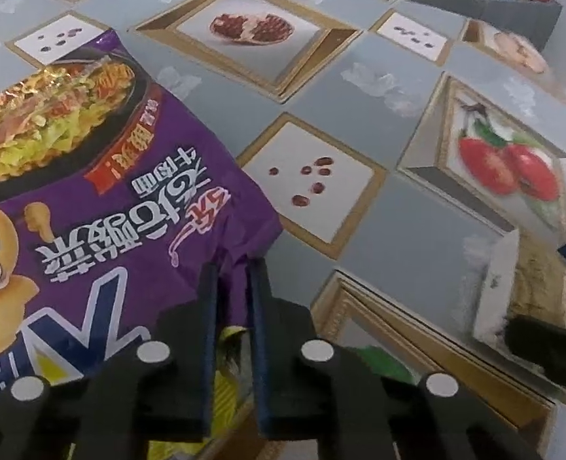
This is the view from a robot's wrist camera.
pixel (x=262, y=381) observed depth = 77 millimeters
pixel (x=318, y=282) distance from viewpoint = 164 millimeters
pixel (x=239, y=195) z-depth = 141 millimeters
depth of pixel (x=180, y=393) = 72 millimeters
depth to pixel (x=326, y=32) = 284 millimeters
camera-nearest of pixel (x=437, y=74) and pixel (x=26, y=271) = Pixel (x=26, y=271)
